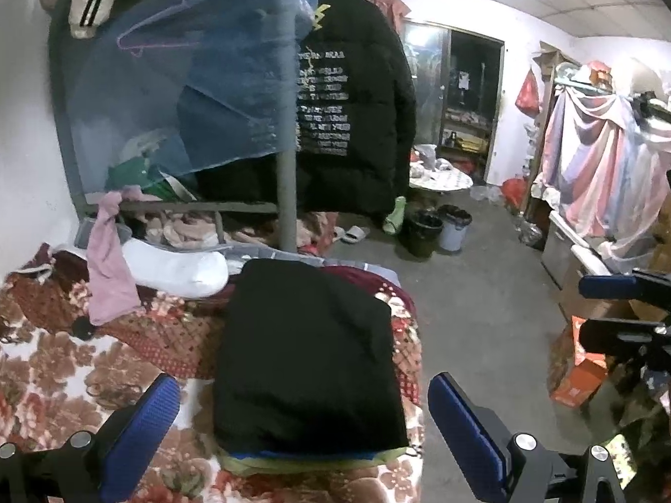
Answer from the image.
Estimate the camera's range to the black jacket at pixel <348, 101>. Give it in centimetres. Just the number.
66.5
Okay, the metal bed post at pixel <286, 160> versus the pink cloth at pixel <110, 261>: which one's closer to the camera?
metal bed post
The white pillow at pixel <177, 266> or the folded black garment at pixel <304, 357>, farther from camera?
white pillow
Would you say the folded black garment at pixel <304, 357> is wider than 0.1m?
Yes.
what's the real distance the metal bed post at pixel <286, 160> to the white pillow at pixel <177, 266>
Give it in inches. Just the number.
16.9
